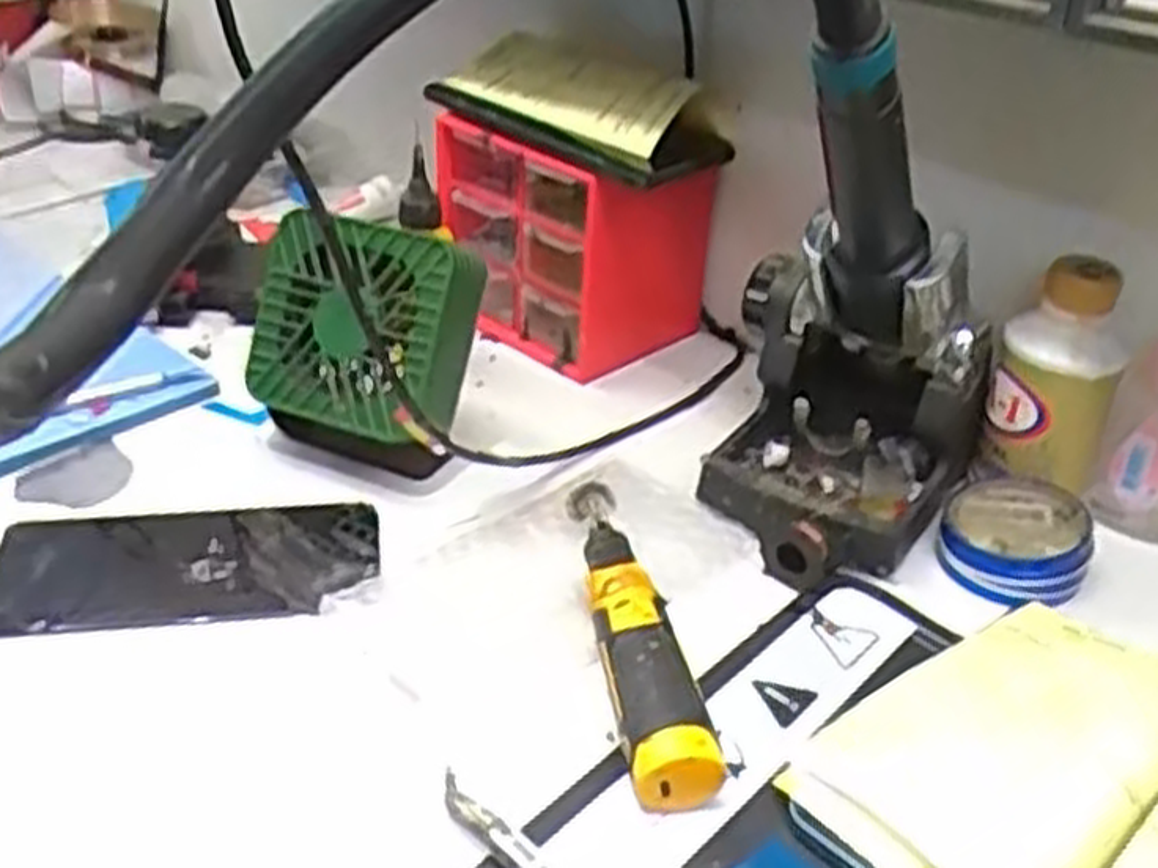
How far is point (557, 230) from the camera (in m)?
0.637
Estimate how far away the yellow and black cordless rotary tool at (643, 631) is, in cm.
47.8
